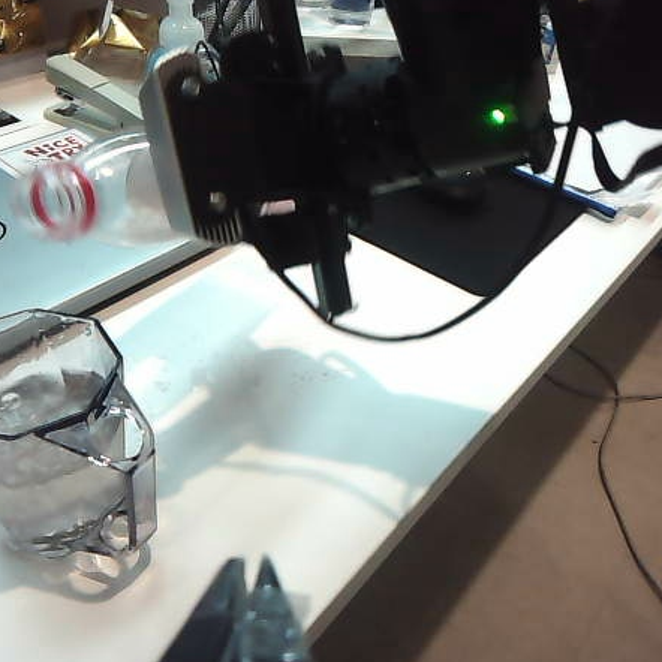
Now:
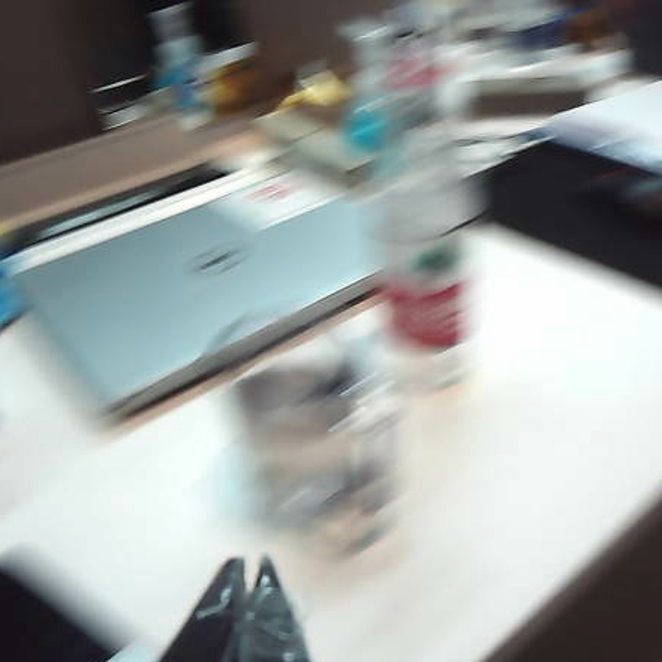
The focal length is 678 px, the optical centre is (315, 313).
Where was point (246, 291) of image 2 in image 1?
[14, 270]
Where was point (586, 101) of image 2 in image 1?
hidden
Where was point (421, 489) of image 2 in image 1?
[201, 502]
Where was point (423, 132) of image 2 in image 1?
hidden
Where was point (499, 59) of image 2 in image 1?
[322, 15]
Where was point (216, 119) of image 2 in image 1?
[2, 55]
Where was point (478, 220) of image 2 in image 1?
hidden
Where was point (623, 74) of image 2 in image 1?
hidden
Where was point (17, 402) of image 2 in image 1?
out of view
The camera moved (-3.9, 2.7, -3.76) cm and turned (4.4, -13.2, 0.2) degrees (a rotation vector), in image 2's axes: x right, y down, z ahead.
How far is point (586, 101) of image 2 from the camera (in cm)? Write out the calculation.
Same point in image 1: hidden, so can't triangulate
Depth by eye ≈ 86.7 cm
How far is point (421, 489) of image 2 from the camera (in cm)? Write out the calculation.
Same point in image 1: (201, 502)
Lens distortion: small
Corrected for the turn = (201, 502) rotated by (-4.4, 13.2, -0.2) degrees = (358, 557)
Parallax in y = 557 - 489 = 68 px
Pixels from centre = 557 - 313 = 244 px
Depth = (focal length · move down - pixels from centre · move ahead) / parallax = (678 · 2.7 - 244 · (-3.76)) / 68 = (1830.6 - (-917.44)) / 68 = 2748.04 / 68 = 40.4 cm
